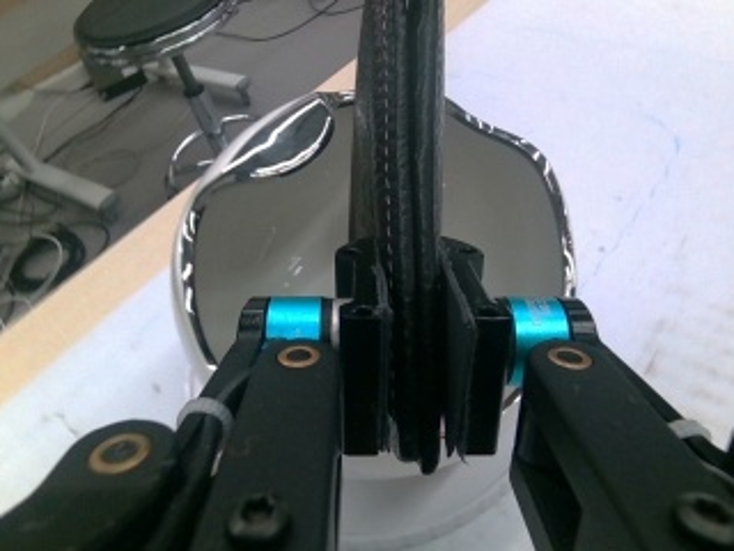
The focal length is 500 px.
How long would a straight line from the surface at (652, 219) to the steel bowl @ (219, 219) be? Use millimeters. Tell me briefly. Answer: ~219 mm
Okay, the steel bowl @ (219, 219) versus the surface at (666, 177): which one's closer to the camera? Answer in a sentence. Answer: The nearer one is the steel bowl @ (219, 219).
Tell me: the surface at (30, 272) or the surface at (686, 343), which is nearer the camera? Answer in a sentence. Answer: The nearer one is the surface at (686, 343).
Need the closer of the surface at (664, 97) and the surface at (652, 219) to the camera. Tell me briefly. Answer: The surface at (652, 219), I think.
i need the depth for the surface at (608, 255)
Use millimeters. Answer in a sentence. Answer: That's 249 mm.
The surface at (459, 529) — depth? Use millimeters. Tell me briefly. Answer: Estimated at 185 mm.
